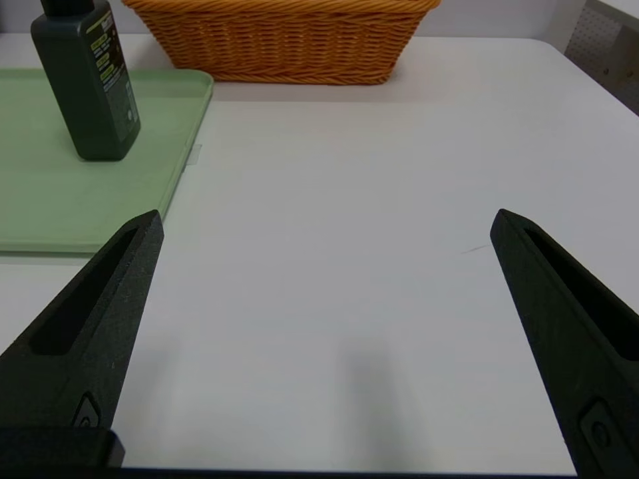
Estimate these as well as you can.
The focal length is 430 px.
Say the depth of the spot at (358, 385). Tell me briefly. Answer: Close to 8.0 inches.
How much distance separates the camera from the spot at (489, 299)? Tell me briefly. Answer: Close to 9.8 inches.
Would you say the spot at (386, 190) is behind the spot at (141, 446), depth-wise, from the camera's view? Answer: Yep.
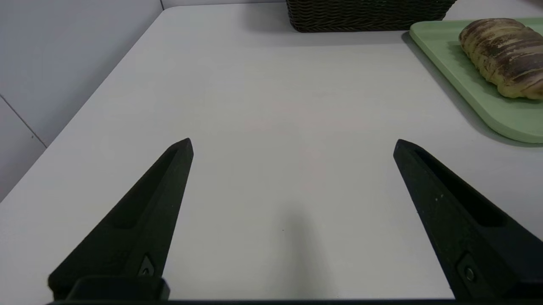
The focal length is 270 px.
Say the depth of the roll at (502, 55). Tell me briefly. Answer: Close to 11.4 inches.
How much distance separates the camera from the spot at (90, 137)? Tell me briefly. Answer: Close to 10.6 inches.
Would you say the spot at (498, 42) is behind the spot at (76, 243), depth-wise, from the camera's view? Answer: Yep.
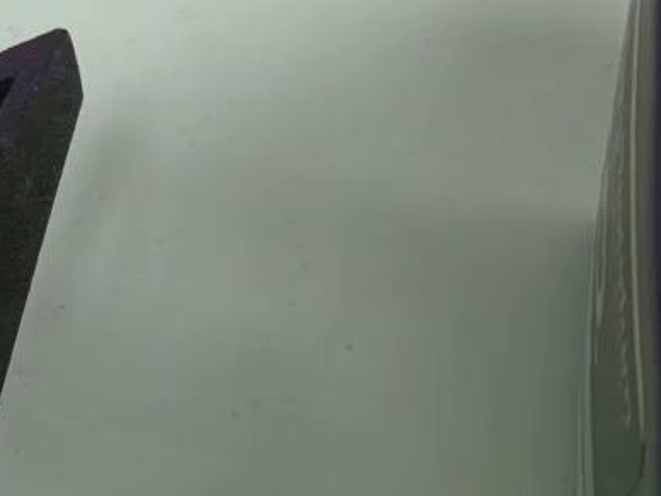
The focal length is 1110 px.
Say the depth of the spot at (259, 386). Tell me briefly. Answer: Close to 7.0 inches.
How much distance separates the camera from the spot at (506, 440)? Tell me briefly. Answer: Close to 6.7 inches.
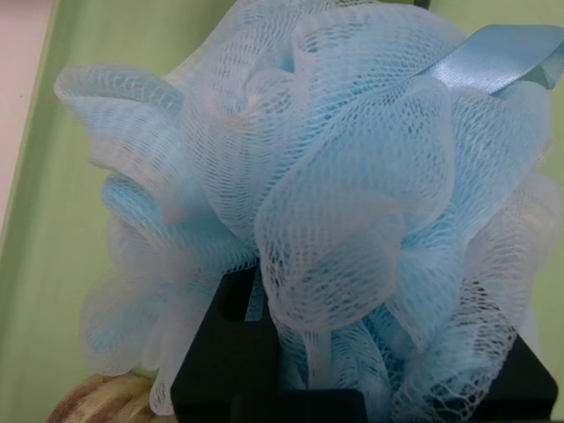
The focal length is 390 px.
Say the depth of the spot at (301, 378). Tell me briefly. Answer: Close to 3.0 inches.
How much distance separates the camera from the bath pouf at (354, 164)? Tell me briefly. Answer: Close to 2.8 inches.
